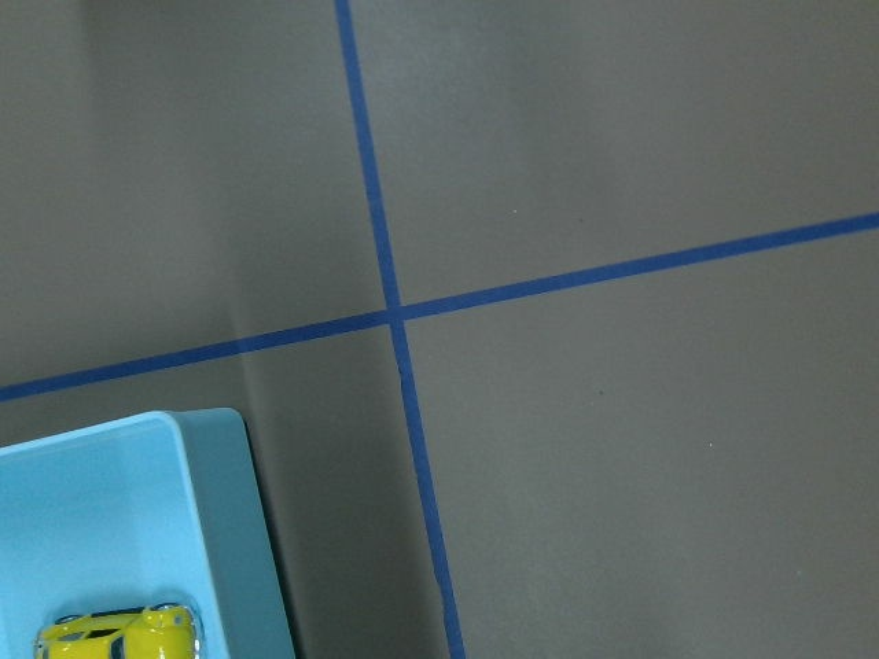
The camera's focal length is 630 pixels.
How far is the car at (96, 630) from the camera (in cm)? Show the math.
True size ≈ 10.6 cm
Edge pixels: (41, 630), (197, 630)
Size in pixels = 197 − 41 = 156 px
Distance = focal length × true size / size in pixels = 630 × 10.6 / 156 = 42.8 cm
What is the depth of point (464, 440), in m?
0.434
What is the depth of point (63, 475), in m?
0.457
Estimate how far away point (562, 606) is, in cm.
42.7
